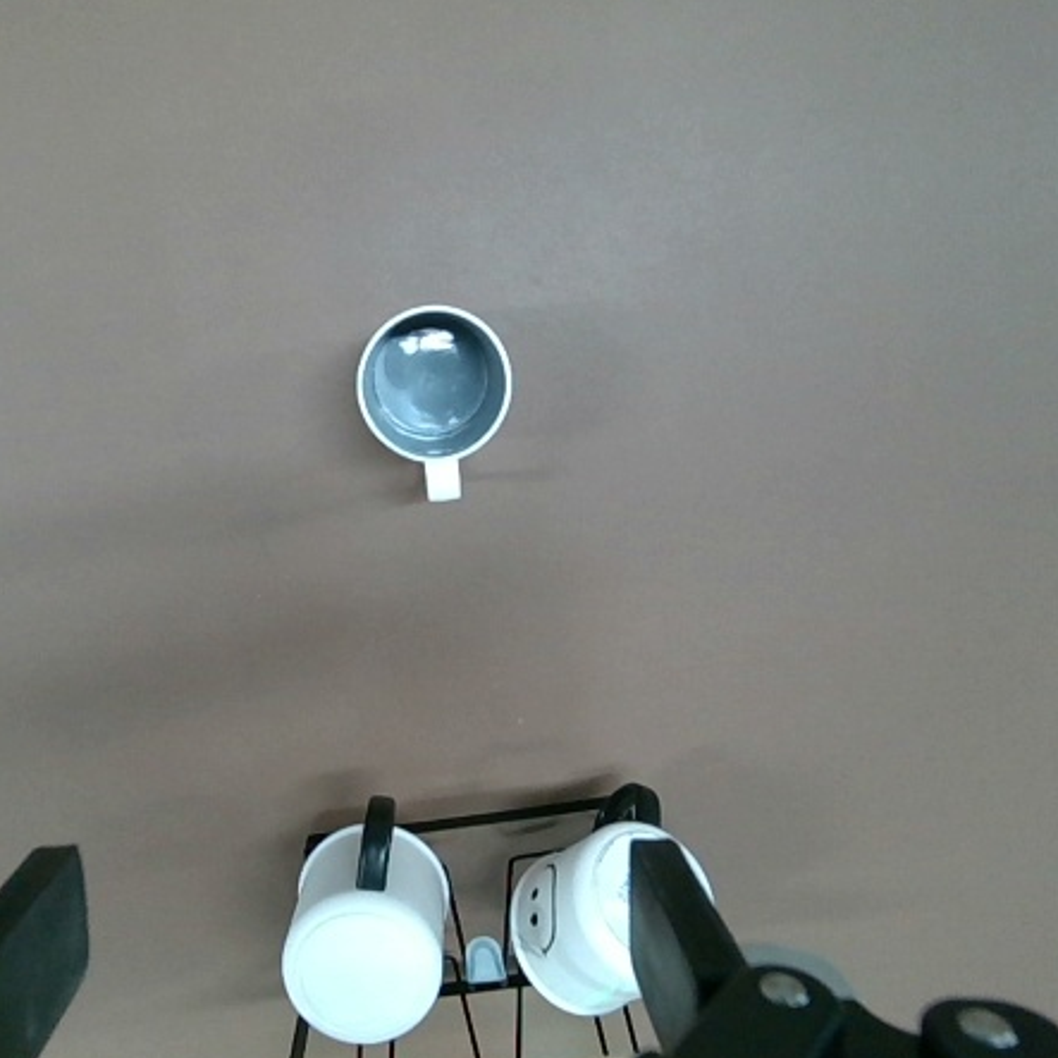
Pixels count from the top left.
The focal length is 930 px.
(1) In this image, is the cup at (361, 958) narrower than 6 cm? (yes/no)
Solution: No.
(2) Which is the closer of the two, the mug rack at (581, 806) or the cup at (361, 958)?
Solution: The cup.
